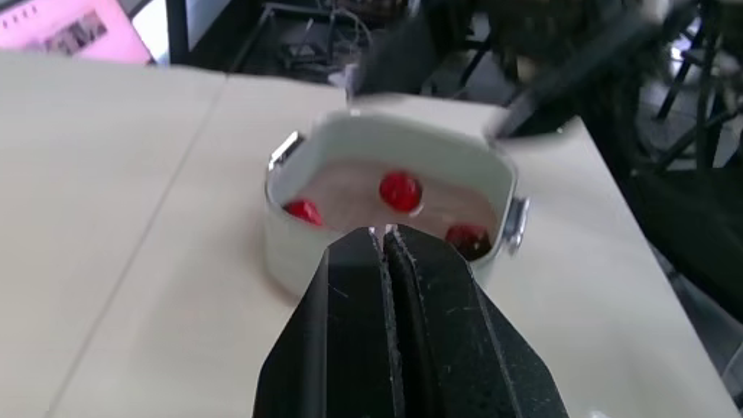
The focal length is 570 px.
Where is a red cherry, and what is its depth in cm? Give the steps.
Position in the image: (402, 191)
Opposite edges: (379, 191), (421, 191)
Size in pixels = 421 - 379 = 42 px
Actual size ≈ 2.9 cm
Distance = focal length × actual size / size in pixels = 570 × 2.9 / 42 = 39.4 cm
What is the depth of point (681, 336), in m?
0.387
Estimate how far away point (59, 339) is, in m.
0.332
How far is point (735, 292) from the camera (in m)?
0.907
